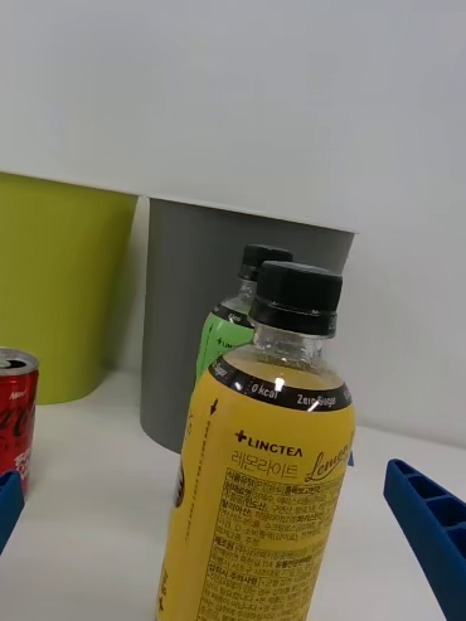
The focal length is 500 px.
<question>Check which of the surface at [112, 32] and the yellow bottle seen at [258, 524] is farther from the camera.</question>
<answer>the surface at [112, 32]</answer>
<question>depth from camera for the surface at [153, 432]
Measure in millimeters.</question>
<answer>about 472 millimetres</answer>
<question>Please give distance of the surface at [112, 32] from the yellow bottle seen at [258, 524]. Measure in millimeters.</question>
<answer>about 565 millimetres</answer>
